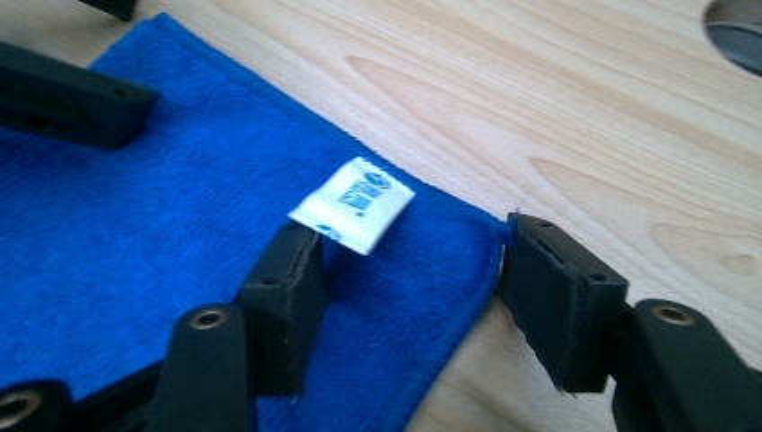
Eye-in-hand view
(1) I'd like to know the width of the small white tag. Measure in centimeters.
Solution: 1.7cm.
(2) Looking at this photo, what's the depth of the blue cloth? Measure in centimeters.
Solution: 9.9cm.
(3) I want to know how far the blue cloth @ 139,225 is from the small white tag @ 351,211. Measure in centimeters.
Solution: 5.7cm.
